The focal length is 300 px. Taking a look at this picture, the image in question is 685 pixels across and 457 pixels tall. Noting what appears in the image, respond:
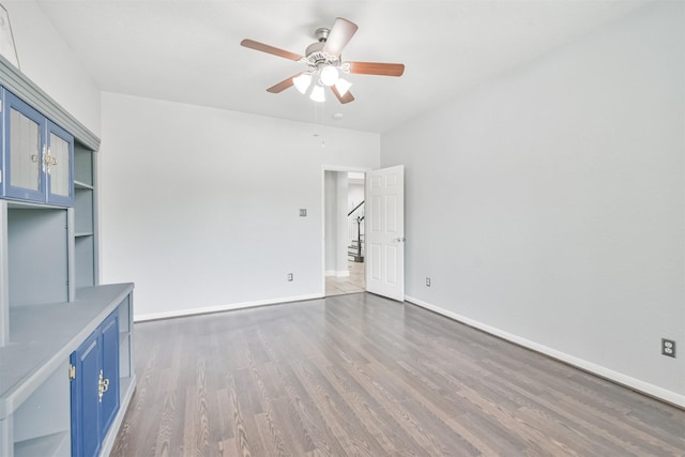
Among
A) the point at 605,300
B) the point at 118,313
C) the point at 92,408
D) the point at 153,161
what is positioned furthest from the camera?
the point at 153,161

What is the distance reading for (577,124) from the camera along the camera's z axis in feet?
8.36

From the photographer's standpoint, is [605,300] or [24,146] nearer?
[24,146]

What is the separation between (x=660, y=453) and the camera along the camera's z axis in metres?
1.61

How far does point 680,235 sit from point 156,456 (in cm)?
345

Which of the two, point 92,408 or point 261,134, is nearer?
point 92,408

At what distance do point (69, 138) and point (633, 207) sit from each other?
4.05 metres

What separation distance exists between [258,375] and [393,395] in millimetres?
1074

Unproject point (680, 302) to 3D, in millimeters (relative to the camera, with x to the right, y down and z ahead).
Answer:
(2251, 492, 2025)

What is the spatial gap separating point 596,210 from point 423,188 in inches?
82.8

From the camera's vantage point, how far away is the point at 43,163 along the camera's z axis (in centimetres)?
167

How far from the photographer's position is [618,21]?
228 centimetres

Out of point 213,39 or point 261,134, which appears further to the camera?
point 261,134

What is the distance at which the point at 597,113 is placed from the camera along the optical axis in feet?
7.95

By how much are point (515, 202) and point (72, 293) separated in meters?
3.67

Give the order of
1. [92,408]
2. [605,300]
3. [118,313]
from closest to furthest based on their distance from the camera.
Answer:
[92,408] < [118,313] < [605,300]

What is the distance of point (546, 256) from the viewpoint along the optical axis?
2783 mm

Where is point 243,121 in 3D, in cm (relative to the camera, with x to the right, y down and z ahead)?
(-136, -147, 418)

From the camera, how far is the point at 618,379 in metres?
2.31

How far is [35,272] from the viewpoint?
5.97 feet

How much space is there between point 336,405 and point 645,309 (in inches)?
90.5

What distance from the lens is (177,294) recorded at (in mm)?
3852

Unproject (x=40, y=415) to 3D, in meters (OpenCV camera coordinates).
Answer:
(-1.20, 0.75, 1.21)
